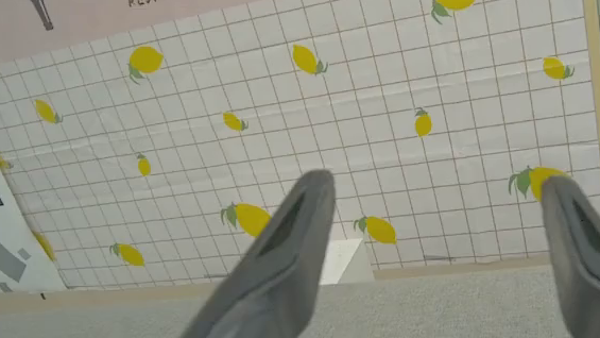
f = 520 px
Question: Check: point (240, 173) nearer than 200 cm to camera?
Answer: yep

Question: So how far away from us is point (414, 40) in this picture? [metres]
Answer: 0.833

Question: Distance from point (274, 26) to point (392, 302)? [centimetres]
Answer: 61.9

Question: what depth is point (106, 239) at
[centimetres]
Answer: 129.0

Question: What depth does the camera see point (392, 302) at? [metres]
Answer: 0.430

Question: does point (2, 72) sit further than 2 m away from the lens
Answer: nope

